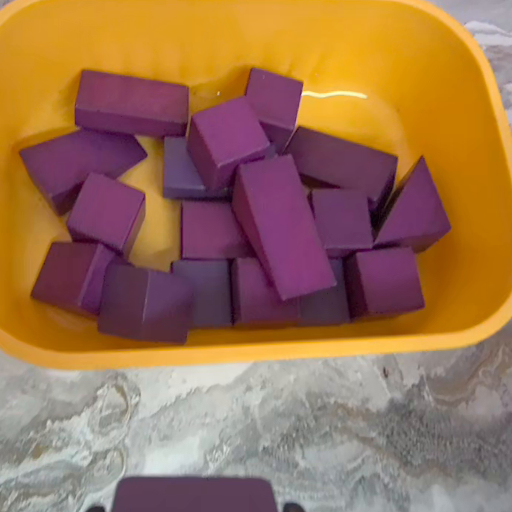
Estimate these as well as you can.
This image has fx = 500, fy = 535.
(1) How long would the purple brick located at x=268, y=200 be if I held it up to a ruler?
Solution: close to 63 millimeters
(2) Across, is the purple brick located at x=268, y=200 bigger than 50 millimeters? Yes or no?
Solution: No
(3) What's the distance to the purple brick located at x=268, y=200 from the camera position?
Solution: 238 millimeters, roughly.
